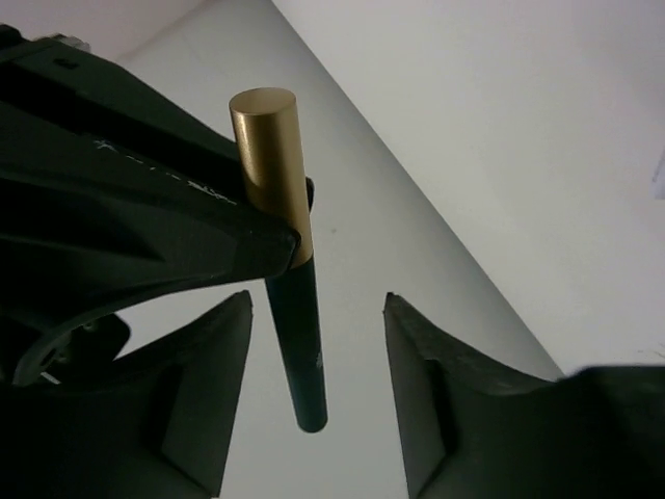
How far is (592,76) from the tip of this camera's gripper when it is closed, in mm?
220

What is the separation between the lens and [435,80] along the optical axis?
1.281 feet

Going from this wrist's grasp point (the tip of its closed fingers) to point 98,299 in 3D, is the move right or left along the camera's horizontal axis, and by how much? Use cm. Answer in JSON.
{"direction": "left", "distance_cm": 5.7}

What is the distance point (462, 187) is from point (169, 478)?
0.456m

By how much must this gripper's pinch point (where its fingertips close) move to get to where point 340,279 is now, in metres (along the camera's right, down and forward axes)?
(0.013, 0.028, 0.508)

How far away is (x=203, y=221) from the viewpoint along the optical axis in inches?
3.31

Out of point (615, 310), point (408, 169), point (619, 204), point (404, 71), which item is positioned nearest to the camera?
point (619, 204)

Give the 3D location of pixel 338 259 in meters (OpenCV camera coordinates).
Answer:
(0.003, 0.015, 0.663)

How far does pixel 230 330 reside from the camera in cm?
12.1

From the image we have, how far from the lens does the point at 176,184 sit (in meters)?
0.085

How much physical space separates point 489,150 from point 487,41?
10.9cm

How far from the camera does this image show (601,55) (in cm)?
22.8

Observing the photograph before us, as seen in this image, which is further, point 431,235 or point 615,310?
point 431,235

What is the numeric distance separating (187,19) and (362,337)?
2.166ft

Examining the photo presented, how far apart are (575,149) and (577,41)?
7.9cm

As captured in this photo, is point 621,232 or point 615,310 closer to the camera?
point 621,232

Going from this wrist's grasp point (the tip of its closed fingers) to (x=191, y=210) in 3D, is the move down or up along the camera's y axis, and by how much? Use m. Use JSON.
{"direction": "up", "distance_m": 0.027}

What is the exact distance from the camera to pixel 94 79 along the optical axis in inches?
3.93

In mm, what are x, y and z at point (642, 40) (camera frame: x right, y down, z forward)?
(155, -106, 204)

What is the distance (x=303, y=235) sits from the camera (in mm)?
91

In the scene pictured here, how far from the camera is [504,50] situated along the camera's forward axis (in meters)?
0.289

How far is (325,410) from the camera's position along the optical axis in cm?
15.4

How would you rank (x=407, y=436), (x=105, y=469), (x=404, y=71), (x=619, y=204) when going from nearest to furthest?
(x=105, y=469), (x=407, y=436), (x=619, y=204), (x=404, y=71)

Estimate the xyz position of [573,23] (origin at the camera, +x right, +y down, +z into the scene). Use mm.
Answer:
(135, -129, 230)

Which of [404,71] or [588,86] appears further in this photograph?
[404,71]

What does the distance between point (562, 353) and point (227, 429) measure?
51.7 cm

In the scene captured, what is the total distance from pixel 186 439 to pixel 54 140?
68mm
